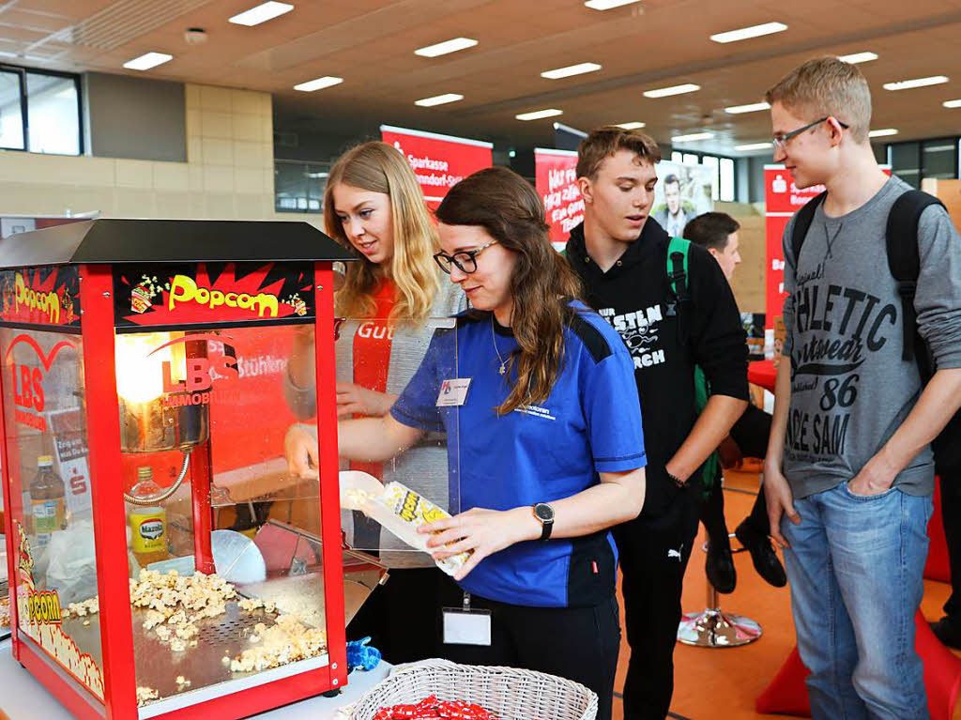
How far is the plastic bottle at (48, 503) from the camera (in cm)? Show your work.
Edge pixels: (42, 455), (47, 539)
True size ≈ 11.7 cm
Apparent size = √((47 − 42)² + (539 − 455)²) = 84 px
Focal length ≈ 900 px
Distance from the camera = focal length × true size / apparent size = 900 × 11.7 / 84 = 125.4 cm
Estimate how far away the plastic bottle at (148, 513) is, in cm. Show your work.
Edge pixels: (143, 466), (152, 563)
True size ≈ 13.1 cm
Apparent size = √((152 − 143)² + (563 − 466)²) = 97 px
Distance from the camera = focal length × true size / apparent size = 900 × 13.1 / 97 = 121.5 cm
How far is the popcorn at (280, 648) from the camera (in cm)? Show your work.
Edge pixels: (222, 659), (324, 632)
True size ≈ 14.6 cm
Apparent size = √((324 − 222)² + (659 − 632)²) = 106 px
Distance from the camera = focal length × true size / apparent size = 900 × 14.6 / 106 = 124.0 cm
